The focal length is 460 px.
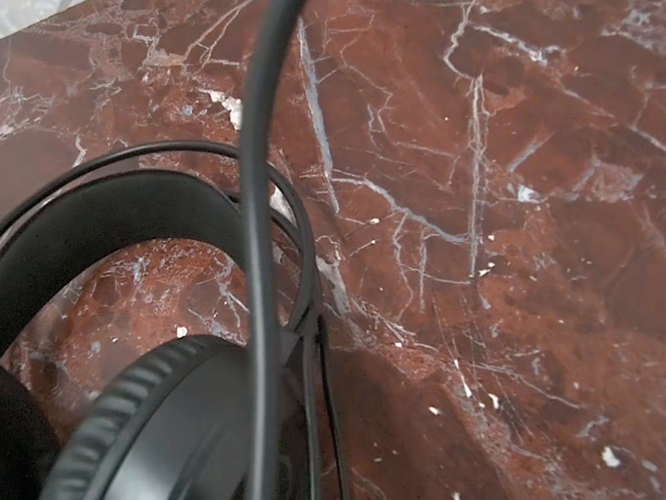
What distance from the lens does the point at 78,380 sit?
0.712 ft

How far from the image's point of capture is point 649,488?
200 millimetres

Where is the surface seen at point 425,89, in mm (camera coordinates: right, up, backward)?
(55, 97, -320)

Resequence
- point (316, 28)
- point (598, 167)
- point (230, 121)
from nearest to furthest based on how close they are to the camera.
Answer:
point (598, 167), point (230, 121), point (316, 28)

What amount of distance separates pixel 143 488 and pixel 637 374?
20.8 cm

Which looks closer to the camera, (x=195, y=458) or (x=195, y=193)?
(x=195, y=458)

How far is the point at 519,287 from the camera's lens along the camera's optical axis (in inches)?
9.63

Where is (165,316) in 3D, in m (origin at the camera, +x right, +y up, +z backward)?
(-0.092, -0.034, -0.236)

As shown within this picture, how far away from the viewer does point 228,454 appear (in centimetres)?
11.4

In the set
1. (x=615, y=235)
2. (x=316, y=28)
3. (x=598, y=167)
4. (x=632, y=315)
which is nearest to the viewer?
(x=632, y=315)

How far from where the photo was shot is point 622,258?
25.3cm

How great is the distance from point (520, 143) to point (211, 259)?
188 millimetres

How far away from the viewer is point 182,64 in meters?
0.349

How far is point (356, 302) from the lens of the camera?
0.789 ft

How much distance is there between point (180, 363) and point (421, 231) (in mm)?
165

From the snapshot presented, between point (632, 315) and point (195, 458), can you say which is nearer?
point (195, 458)

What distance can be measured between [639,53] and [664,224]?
122 millimetres

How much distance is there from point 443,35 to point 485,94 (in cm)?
6.1

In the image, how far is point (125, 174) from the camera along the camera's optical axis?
0.224 meters

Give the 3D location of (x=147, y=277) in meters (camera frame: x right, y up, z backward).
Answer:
(-0.108, -0.015, -0.249)

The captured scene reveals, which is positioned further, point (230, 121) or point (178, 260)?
point (230, 121)

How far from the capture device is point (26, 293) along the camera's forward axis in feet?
0.691
